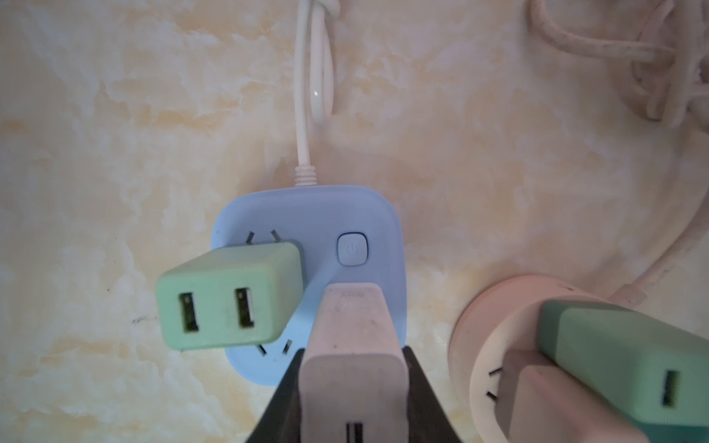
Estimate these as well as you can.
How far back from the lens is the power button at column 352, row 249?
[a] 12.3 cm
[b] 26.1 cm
[a] 12.3 cm

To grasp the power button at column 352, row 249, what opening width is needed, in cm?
1.5 cm

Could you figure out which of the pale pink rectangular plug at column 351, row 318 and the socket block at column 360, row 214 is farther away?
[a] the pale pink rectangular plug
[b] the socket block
[b] the socket block

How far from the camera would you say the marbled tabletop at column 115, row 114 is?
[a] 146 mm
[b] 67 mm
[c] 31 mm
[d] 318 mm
[a] 146 mm

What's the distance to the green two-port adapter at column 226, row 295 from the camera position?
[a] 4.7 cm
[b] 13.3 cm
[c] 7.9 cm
[c] 7.9 cm

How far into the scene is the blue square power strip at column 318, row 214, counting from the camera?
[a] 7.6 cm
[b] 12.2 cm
[b] 12.2 cm

